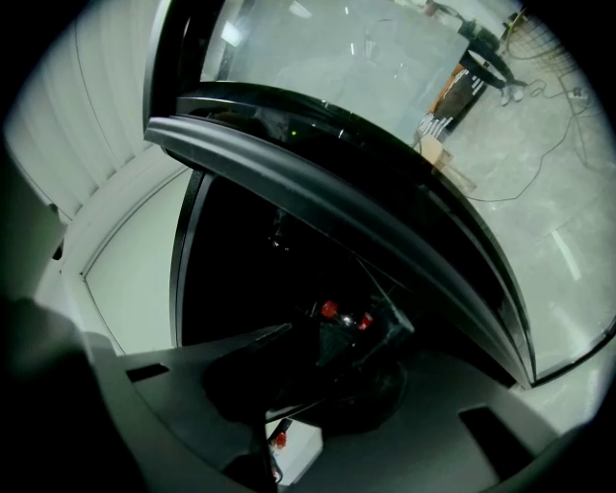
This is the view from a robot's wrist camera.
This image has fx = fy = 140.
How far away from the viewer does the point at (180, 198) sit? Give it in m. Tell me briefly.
Close to 1.090 meters.
